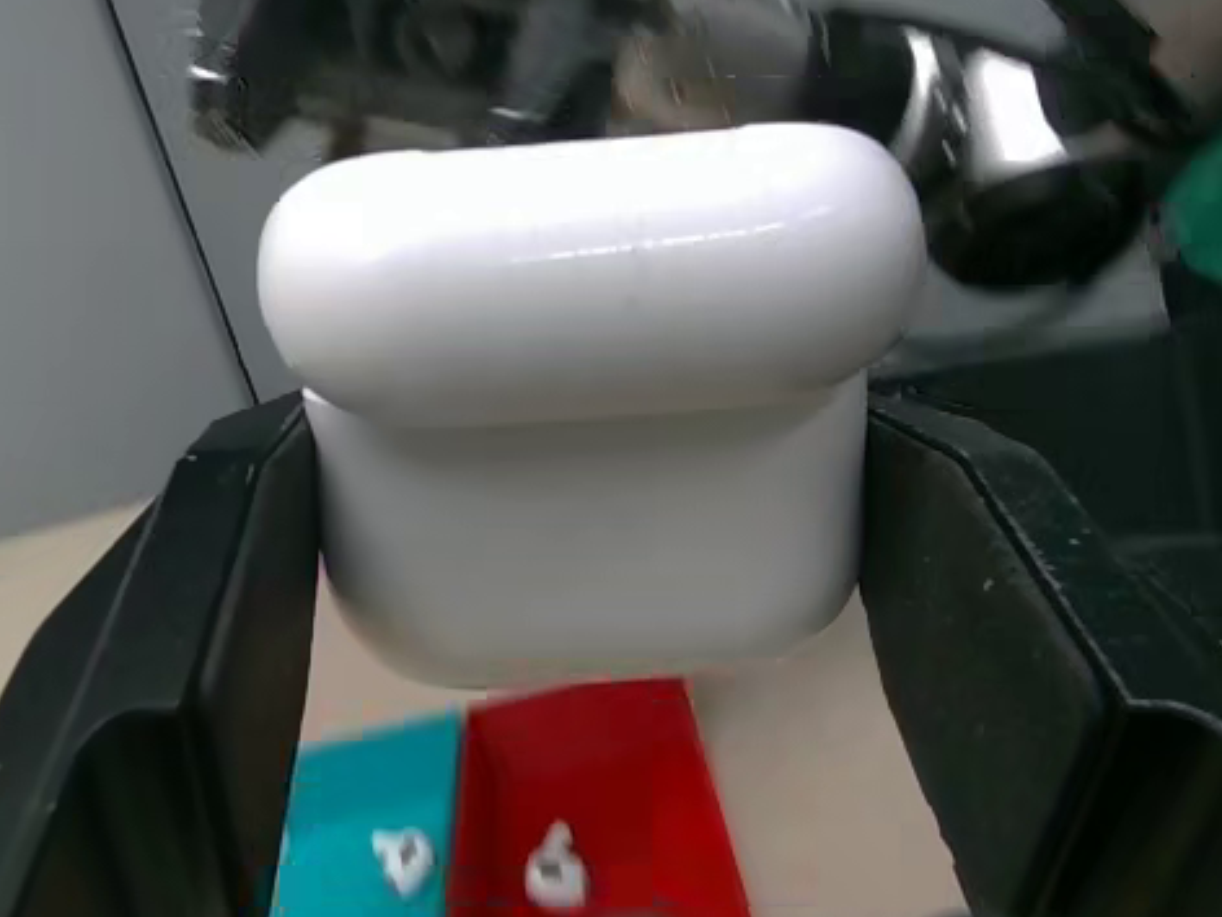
the small glossy white rounded case at (581, 361) grip opening = 47mm
depth to the small glossy white rounded case at (581, 361) = 77mm
